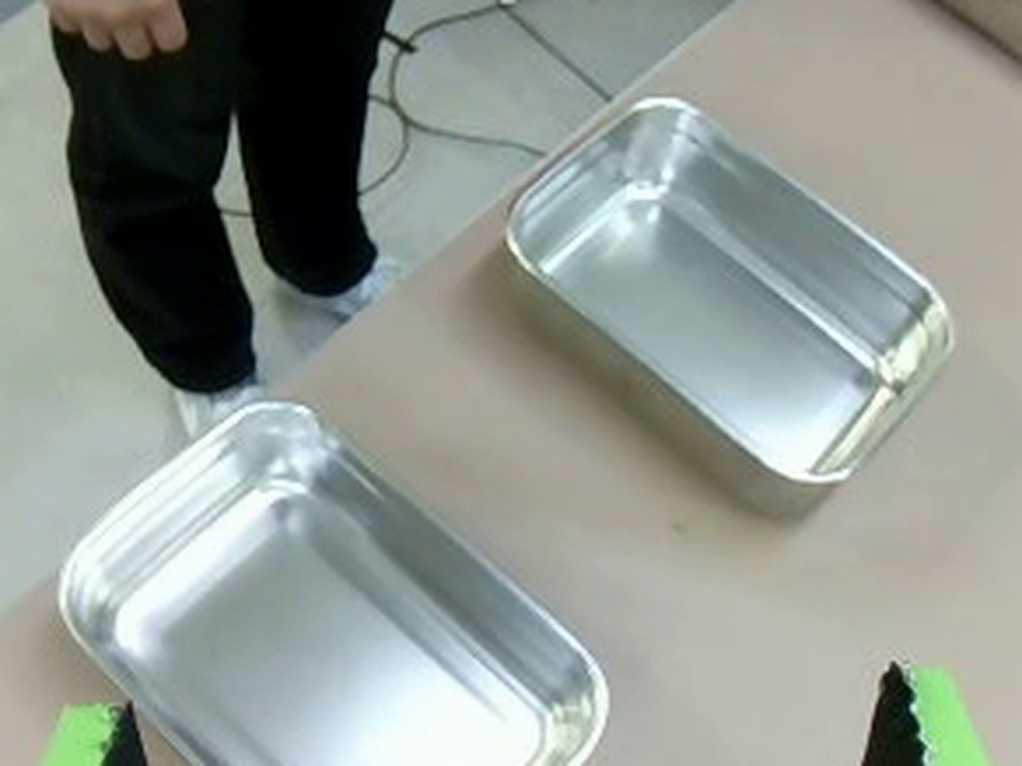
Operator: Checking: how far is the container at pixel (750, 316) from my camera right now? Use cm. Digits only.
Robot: 58.4
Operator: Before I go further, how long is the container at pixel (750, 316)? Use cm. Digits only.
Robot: 19.0
